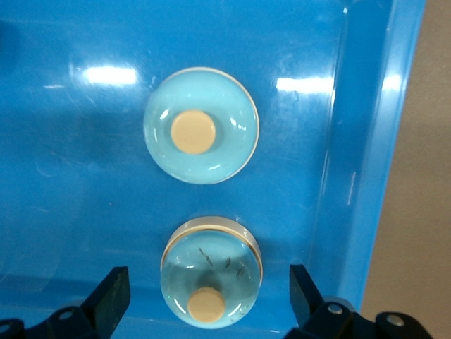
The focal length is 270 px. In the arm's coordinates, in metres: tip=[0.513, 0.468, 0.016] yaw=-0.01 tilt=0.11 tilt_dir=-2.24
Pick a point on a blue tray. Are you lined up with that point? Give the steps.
Blue tray: pixel (89, 206)
Where the gripper would land: (209, 270)
Gap right in the picture: about -0.079 m
Gap up in the picture: about 0.033 m
Picture right, in the arm's axes = (cos(yaw), sin(yaw)) = (cos(-0.01), sin(-0.01)) = (1.000, -0.010)
Picture up, in the arm's axes = (-sin(yaw), cos(yaw)) = (0.010, 1.000)
Move = gap right * picture right + gap up * picture up = -0.079 * (1.000, -0.010) + 0.033 * (0.010, 1.000) = (-0.079, 0.034) m
New position = tip + move = (0.513, 0.468) + (-0.079, 0.034) = (0.434, 0.502) m
Length of the move = sqrt((-0.079)^2 + 0.034^2) = 0.086 m
Lined up (within 0.02 m)? 0.086 >= 0.02, so no
